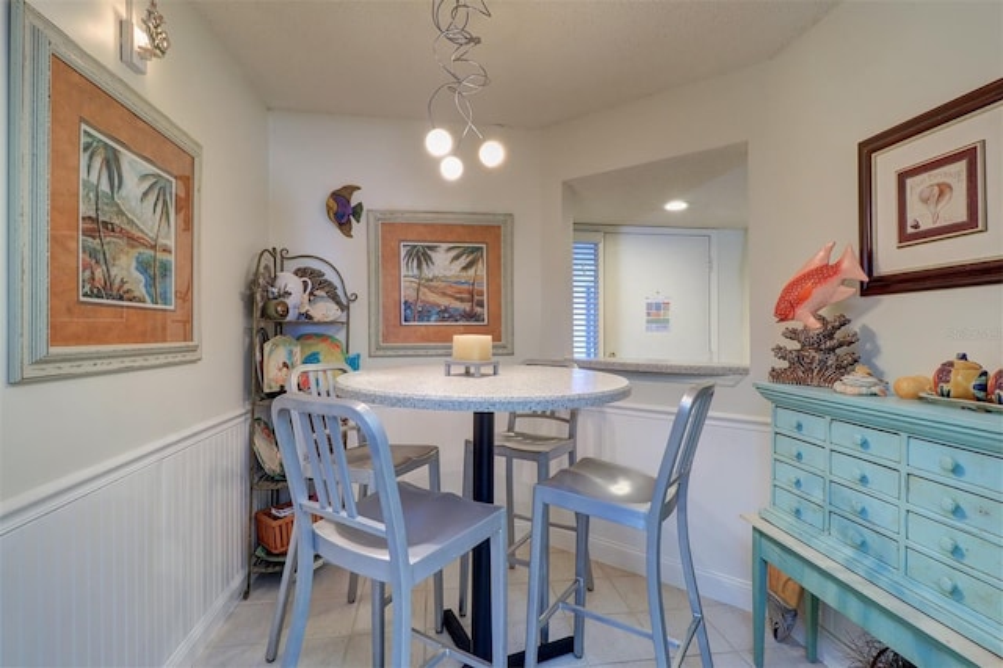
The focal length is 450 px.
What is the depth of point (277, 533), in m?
2.105
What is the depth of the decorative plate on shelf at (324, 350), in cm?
239.3
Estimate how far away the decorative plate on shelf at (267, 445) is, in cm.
214.1
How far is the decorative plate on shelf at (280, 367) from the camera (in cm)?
216.0
